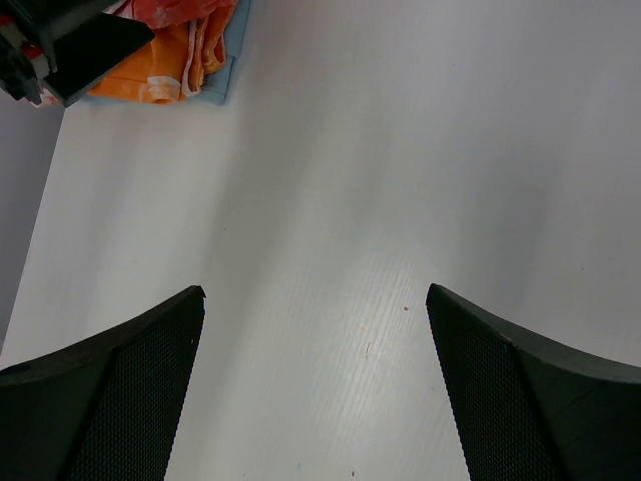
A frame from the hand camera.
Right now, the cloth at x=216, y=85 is 32 centimetres from the gripper tips.
